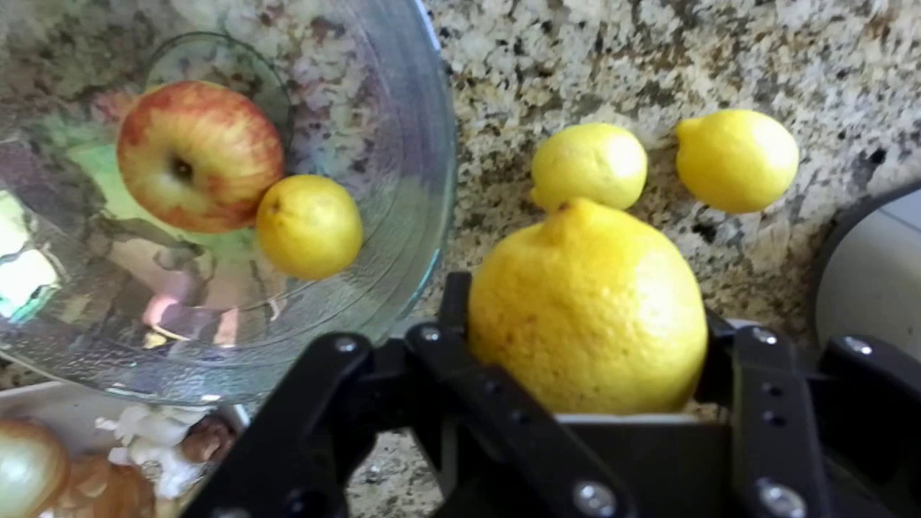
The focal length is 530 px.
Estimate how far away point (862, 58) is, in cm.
31.2
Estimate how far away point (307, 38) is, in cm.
30.5
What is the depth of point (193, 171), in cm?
26.9
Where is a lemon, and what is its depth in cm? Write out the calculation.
Pixel: (586, 323)
Opposite edges: (469, 303), (704, 306)
Apparent size = √((704 − 469)² + (306 − 303)²) = 235 px
True size ≈ 5.6 cm
Depth = focal length × true size / apparent size = 530 × 5.6 / 235 = 12.6 cm
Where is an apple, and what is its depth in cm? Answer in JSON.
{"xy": [197, 154], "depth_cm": 26.3}
